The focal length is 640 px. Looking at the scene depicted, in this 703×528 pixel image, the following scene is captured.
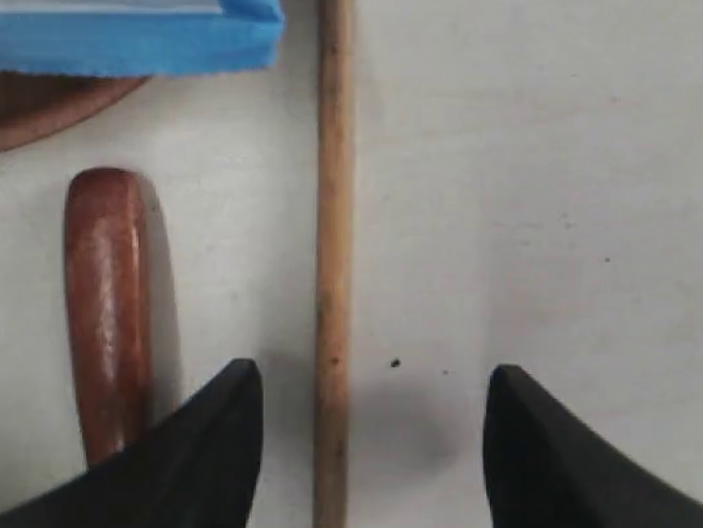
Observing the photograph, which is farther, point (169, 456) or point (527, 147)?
point (527, 147)

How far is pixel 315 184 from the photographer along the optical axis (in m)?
0.130

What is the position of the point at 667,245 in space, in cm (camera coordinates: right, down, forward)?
(6.3, -0.4, 12.8)

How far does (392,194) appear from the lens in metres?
0.129

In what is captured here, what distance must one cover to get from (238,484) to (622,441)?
78 millimetres

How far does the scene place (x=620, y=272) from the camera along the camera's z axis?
12.9 cm

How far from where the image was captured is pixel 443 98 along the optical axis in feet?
0.416

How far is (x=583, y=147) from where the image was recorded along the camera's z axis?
0.127 m

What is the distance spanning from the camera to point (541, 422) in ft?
0.308

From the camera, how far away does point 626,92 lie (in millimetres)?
125

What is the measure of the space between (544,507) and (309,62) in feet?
0.294

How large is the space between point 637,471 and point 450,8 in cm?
8.9

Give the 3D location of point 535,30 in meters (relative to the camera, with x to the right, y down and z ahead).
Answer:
(0.036, -0.046, 0.125)

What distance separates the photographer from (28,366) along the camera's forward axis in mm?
136

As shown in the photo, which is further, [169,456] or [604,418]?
[604,418]

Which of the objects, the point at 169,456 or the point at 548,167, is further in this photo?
the point at 548,167

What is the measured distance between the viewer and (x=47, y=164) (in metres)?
0.131

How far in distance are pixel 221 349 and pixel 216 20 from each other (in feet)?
0.250

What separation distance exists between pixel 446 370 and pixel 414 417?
1.2 centimetres

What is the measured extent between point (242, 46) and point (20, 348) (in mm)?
94

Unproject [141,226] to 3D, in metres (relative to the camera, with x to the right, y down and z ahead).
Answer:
(-0.040, -0.007, 0.125)
